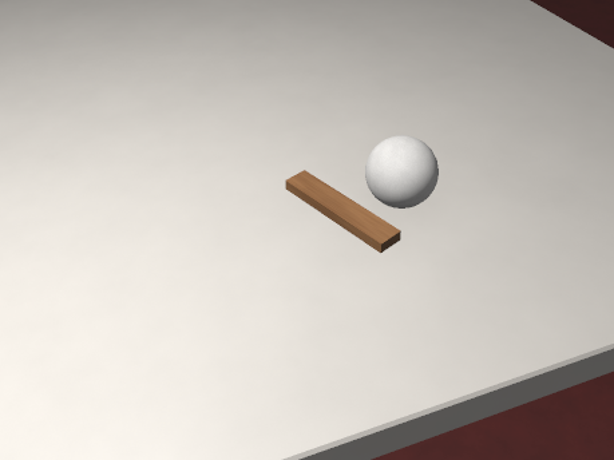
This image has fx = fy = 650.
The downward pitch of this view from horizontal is 41 deg.
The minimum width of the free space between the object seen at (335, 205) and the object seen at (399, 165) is 1.1cm.
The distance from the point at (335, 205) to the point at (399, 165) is 6.0cm.
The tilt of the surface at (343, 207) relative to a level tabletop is 1 deg.
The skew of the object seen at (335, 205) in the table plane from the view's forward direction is 40 deg.
